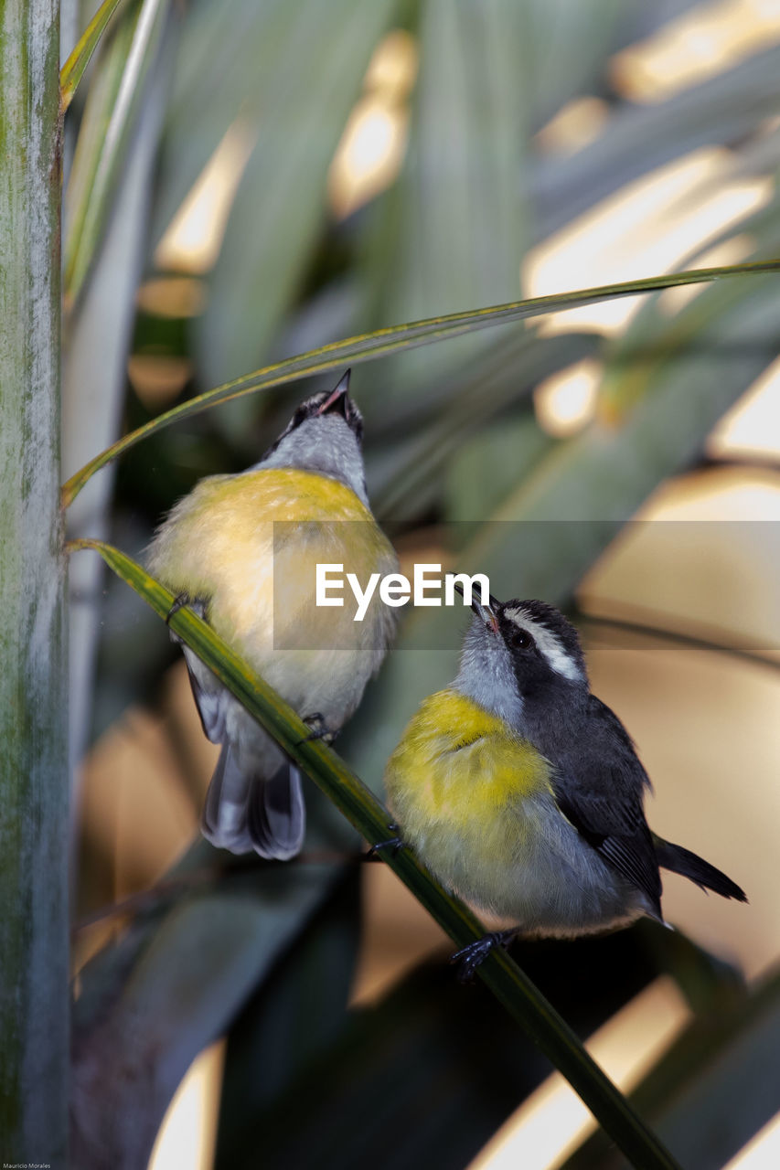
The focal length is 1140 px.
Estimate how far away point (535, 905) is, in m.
0.24
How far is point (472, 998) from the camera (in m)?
0.27
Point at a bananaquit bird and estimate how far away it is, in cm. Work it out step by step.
Pixel: (278, 610)
Edges: (246, 852), (305, 399)
Span in the image = √((305 - 246)² + (852 - 399)²) = 457 px
Real span ≈ 10.0 cm
Distance from the camera = focal length · real span / span in the image = 1140 · 10.0 / 457 = 24.9 cm
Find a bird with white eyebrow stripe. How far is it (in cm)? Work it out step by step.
Pixel: (530, 788)
Edges: (475, 601), (591, 931)
Span in the image = √((591 - 475)² + (931 - 601)²) = 350 px
Real span ≈ 7.4 cm
Distance from the camera = focal length · real span / span in the image = 1140 · 7.4 / 350 = 24.1 cm
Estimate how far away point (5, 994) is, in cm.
22.4
